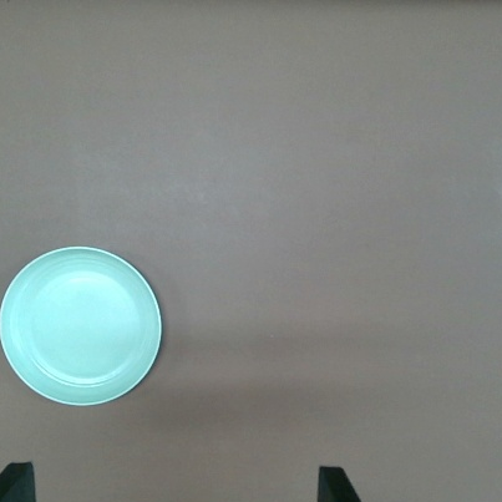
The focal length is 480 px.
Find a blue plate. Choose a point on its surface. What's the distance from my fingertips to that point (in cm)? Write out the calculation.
Where the fingertips would meet: pixel (180, 476), depth ≈ 16.4 cm
Blue plate: pixel (80, 320), depth ≈ 61.5 cm
Forward = object depth − fingertip depth = 61.5 − 16.4 = 45.1 cm
Right of the fingertips ≈ -15.8 cm
Down from the fingertips ≈ -3.4 cm
Straight-line distance = √(forward² + right² + down²) = √(45.1² + (-15.8)² + (-3.4)²) = 47.9 cm
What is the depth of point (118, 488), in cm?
64.3
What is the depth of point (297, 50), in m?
0.59
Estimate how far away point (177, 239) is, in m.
0.61
